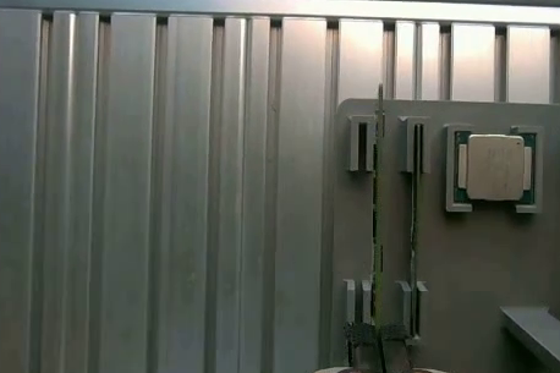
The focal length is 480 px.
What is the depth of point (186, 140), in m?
0.333
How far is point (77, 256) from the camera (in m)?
0.328
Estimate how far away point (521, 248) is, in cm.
33.1
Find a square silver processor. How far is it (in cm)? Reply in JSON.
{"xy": [493, 163], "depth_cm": 31.8}
